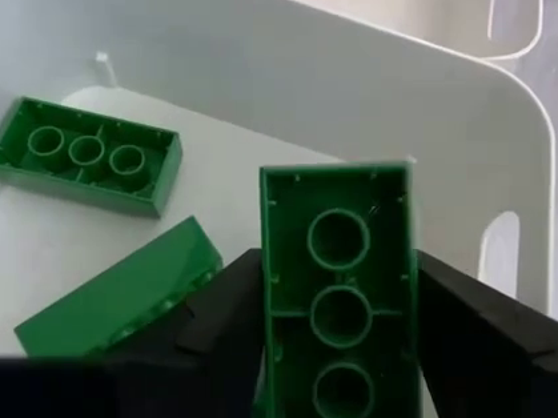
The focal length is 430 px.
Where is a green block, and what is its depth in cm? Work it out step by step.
Position in the image: (338, 252)
Endpoints: (266, 299), (416, 296)
Size in the image = sqrt((416 - 266)**2 + (299 - 296)**2) = 150 px
Physical size ~ 3.1 cm
Depth = focal length * physical size / size in the image = 430 * 3.1 / 150 = 8.9 cm
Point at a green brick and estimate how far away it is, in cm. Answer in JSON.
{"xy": [96, 159], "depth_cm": 16.8}
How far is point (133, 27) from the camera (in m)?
0.17
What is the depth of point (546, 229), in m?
0.13
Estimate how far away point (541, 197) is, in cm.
13.2
